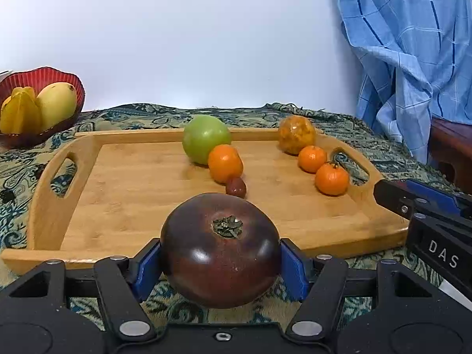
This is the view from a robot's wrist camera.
Prompt: Towing the dark purple round fruit located at (219, 248) and the mottled yellow-orange fruit located at (297, 134) away from the lens together, is the dark purple round fruit located at (219, 248) the trailing one? Answer in JSON.
Response: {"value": "yes"}

Prompt: Were the wrist camera rolled upside down about its lens axis, would the mottled yellow-orange fruit located at (297, 134) show up to the right or left of the dark purple round fruit located at (219, 248)? Answer in JSON.
Response: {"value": "left"}

Prompt: Along the image's horizontal, which way should someone push the green apple to move it toward the mottled yellow-orange fruit located at (297, 134), right or left? Answer in JSON.
Response: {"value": "right"}

Prompt: If the gripper always grabs whichever remaining object is closest to the camera, would it grab the dark purple round fruit located at (219, 248) earlier than the green apple? Answer in JSON.
Response: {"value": "yes"}

Prompt: Moving sideways, through which edge could the red bowl located at (46, 77) leave the frame after the shorter trip: left or right? Answer in JSON.
Response: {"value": "left"}

